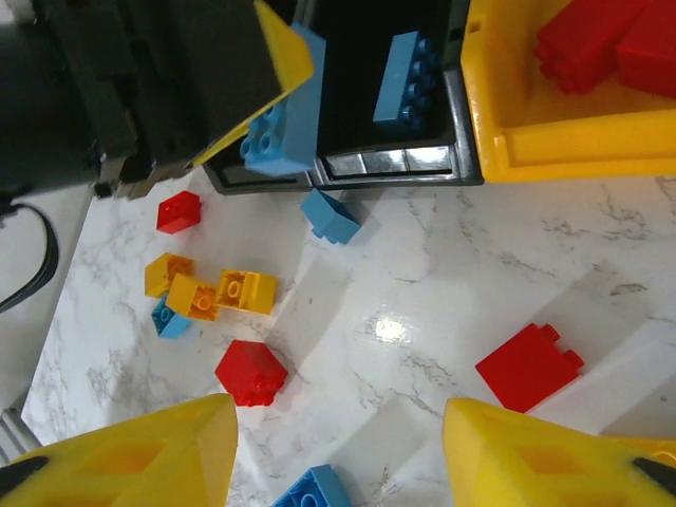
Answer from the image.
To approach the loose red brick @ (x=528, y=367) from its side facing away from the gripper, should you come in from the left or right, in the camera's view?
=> right
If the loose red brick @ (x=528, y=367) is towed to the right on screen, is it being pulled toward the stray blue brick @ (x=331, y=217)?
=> no
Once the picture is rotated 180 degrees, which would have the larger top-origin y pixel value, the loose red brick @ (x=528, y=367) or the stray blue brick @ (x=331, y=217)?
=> the stray blue brick
